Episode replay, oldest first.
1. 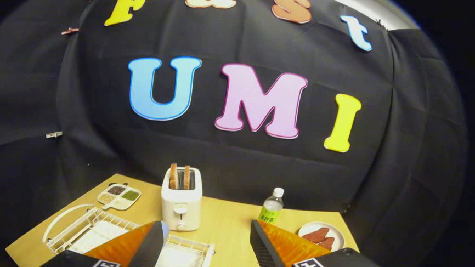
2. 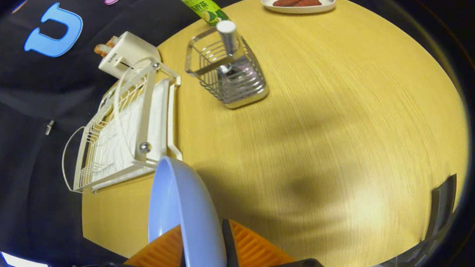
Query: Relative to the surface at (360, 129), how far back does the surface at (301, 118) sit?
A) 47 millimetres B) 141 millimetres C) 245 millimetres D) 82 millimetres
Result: A
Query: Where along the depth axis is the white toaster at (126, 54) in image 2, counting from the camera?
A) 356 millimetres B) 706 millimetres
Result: A
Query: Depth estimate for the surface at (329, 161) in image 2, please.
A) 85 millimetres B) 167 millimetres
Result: B
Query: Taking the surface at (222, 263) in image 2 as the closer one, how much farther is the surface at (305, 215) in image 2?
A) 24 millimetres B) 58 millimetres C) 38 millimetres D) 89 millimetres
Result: D
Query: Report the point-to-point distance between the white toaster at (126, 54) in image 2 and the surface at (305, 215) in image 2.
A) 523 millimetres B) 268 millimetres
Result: A
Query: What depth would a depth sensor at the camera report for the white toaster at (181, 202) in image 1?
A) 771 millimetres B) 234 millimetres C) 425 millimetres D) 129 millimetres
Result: C
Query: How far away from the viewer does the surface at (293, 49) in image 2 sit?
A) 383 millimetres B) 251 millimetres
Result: B
